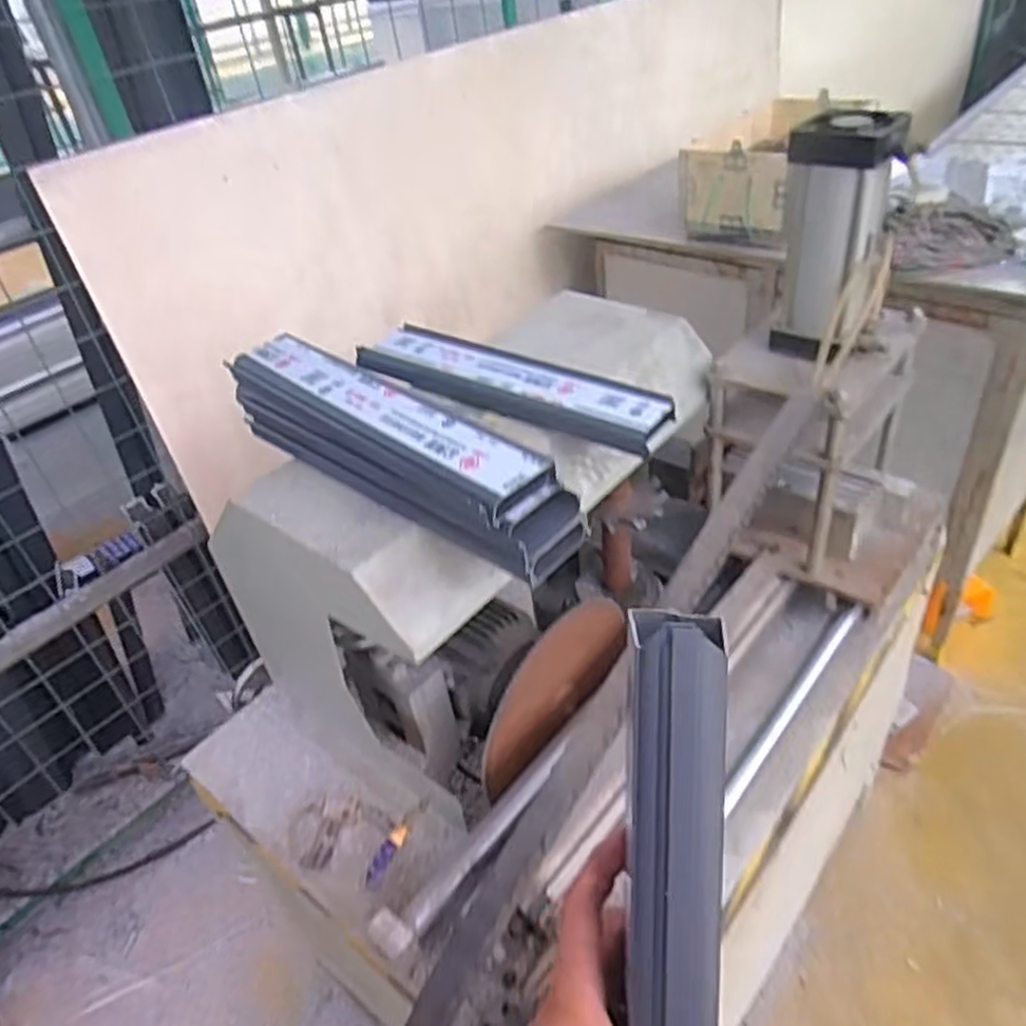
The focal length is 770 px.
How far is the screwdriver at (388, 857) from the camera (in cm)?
75.8
